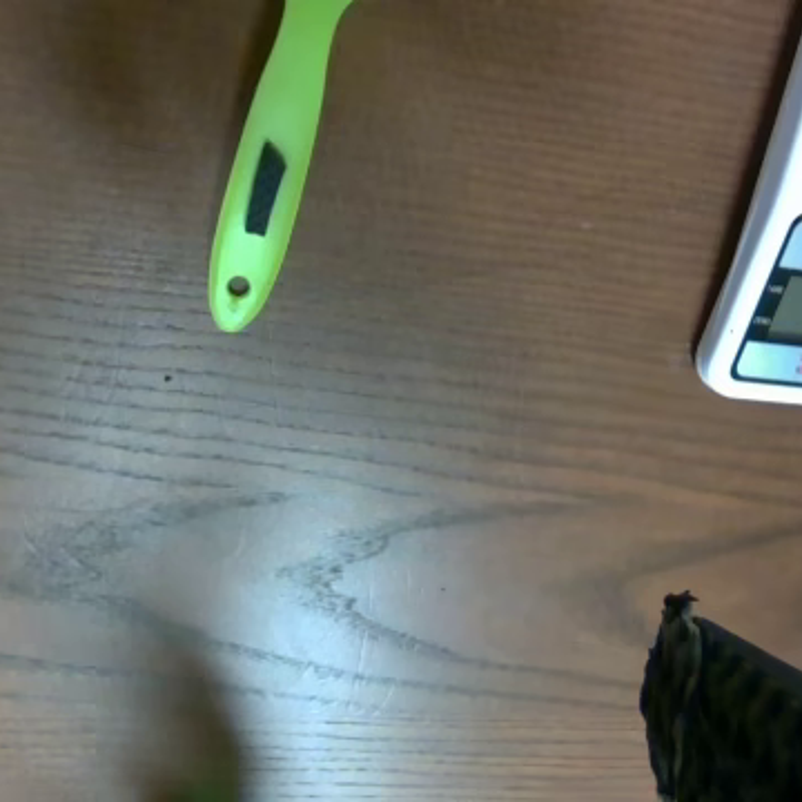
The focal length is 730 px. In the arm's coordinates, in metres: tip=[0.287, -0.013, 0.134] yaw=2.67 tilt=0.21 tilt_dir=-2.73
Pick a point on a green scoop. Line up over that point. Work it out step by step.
Green scoop: pixel (275, 154)
Spot straight below the gripper: (252, 376)
Gap right in the image ≈ 0.006 m
Gap up in the image ≈ 0.067 m
Image right, in the arm's axes = (cos(yaw), sin(yaw)) = (cos(2.67), sin(2.67)) = (-0.891, 0.454)
Image up, in the arm's axes = (-sin(yaw), cos(yaw)) = (-0.454, -0.891)
Move = gap right · image right + gap up · image up = 0.006 · (-0.891, 0.454) + 0.067 · (-0.454, -0.891) = (-0.036, -0.057) m
New position = tip + move = (0.287, -0.013) + (-0.036, -0.057) = (0.251, -0.070) m
Distance to move = √((-0.036)² + (-0.057)²) = 0.067 m
Lined up before the move (within 0.02 m)? 0.067 ≥ 0.02, so no
